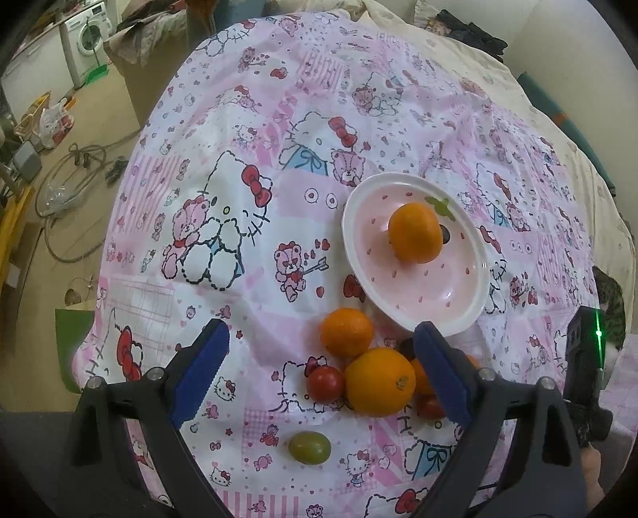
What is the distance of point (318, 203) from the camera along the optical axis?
246 millimetres

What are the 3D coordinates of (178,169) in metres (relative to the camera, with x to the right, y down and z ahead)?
(-0.159, -0.096, 0.230)

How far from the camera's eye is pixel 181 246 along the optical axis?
7.39 inches

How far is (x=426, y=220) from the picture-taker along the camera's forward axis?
22.4 centimetres

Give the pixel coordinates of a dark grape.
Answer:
(446, 235)

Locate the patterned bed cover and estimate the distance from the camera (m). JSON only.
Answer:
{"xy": [223, 132], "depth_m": 0.237}

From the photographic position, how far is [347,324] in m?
0.185

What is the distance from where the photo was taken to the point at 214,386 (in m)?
0.155

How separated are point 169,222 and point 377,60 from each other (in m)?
0.501

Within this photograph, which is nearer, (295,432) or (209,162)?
(295,432)

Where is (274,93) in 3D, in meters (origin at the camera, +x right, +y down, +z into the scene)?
(-0.069, -0.243, 0.304)

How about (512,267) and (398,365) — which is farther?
(512,267)

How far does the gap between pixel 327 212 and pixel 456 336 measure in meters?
0.195

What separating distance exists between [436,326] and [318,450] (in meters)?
0.157

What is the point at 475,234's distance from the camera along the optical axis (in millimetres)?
277

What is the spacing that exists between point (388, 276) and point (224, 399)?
0.192 m

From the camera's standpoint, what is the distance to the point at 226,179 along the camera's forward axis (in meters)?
0.214

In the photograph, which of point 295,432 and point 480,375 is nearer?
point 480,375

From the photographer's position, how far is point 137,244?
0.200 metres
